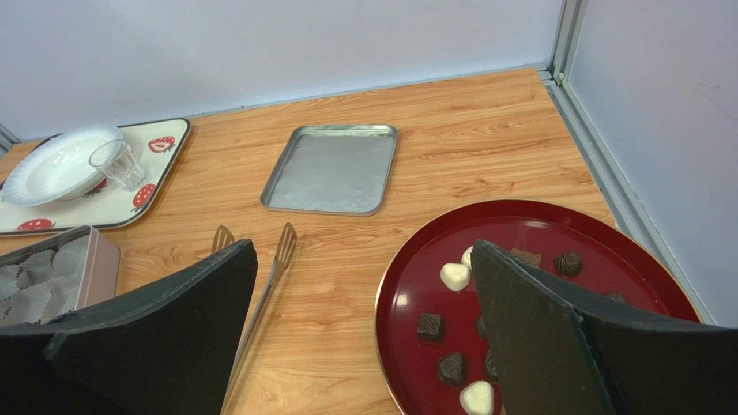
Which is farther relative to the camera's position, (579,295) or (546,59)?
(546,59)

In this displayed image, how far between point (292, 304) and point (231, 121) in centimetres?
43.3

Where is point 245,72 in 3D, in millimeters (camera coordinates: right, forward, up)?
(-227, 711, 256)

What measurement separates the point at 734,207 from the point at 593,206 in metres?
0.127

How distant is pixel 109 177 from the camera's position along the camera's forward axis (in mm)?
626

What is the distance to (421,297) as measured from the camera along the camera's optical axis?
16.67 inches

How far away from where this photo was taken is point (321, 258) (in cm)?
48.4

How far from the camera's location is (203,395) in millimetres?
101

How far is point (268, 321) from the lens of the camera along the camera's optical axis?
0.440m

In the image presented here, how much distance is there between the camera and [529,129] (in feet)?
1.862

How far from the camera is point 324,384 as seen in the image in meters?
0.383

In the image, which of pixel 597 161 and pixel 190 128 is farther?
pixel 190 128

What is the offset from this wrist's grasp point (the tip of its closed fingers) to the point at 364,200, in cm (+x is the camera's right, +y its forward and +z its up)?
(0.1, 38.2, 2.6)

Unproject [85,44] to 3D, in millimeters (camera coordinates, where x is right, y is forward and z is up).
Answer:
(-513, 678, 299)

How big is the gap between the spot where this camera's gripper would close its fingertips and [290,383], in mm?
304

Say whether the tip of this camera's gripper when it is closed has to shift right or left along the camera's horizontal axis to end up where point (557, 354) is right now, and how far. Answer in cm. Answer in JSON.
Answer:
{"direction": "right", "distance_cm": 4.3}

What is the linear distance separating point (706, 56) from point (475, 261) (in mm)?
419

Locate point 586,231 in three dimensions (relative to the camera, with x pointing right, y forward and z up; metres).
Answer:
(0.260, 0.432, -0.029)

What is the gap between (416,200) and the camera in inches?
20.40

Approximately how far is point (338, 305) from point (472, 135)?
335 millimetres

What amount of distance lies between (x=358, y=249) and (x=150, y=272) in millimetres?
298

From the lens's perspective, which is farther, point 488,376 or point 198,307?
point 488,376

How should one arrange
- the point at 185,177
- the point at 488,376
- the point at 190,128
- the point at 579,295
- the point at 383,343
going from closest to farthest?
the point at 579,295 < the point at 488,376 < the point at 383,343 < the point at 185,177 < the point at 190,128

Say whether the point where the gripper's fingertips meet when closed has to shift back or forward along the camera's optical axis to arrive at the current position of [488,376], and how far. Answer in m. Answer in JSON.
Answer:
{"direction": "forward", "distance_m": 0.204}

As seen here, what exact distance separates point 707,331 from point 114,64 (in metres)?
0.889

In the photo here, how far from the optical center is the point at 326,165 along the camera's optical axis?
595mm

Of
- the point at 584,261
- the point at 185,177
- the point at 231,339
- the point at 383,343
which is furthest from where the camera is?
the point at 185,177
